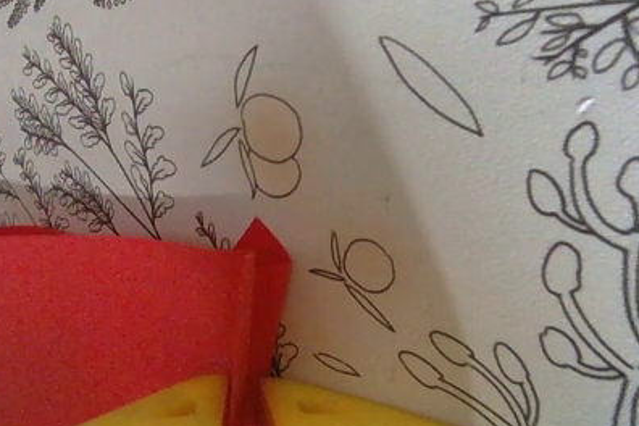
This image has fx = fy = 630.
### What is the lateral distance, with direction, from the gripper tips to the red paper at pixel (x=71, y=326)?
It's 3.3 centimeters to the left.

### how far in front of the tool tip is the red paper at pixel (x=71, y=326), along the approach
Approximately 2.4 centimeters.

